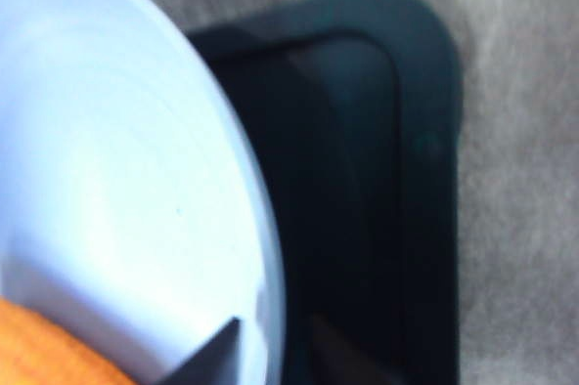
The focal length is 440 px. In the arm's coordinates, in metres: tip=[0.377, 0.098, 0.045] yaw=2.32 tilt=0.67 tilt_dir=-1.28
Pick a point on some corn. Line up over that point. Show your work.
Corn: pixel (22, 382)
Where the gripper would land: (277, 329)
Gap right in the picture ~ -0.087 m
Gap up in the picture ~ -0.029 m
Picture right, in the arm's axes = (cos(yaw), sin(yaw)) = (cos(2.32), sin(2.32)) = (-0.681, 0.732)
Picture up, in the arm's axes = (-sin(yaw), cos(yaw)) = (-0.732, -0.681)
Move = gap right * picture right + gap up * picture up = -0.087 * (-0.681, 0.732) + (-0.029) * (-0.732, -0.681) = (0.080, -0.044) m
Target = tip + move = (0.377, 0.098) + (0.080, -0.044) = (0.457, 0.054) m
Distance to move = sqrt(0.080**2 + (-0.044)**2) = 0.091 m
Lined up to begin with (within 0.02 m)? 0.091 >= 0.02, so no
